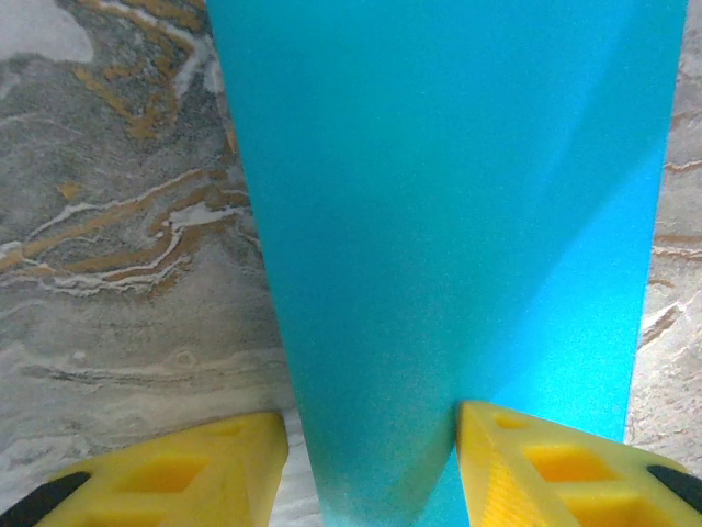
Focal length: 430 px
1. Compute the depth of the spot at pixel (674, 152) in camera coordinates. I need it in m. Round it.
About 0.10 meters from the camera.
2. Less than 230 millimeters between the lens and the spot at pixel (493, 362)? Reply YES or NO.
YES
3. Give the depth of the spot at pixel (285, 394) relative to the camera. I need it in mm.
The depth is 89 millimeters.
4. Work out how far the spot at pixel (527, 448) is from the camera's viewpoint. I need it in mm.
69 millimeters from the camera.
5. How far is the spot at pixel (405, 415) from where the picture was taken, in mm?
It's 96 millimeters away.
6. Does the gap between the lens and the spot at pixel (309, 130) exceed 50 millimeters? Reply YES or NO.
YES
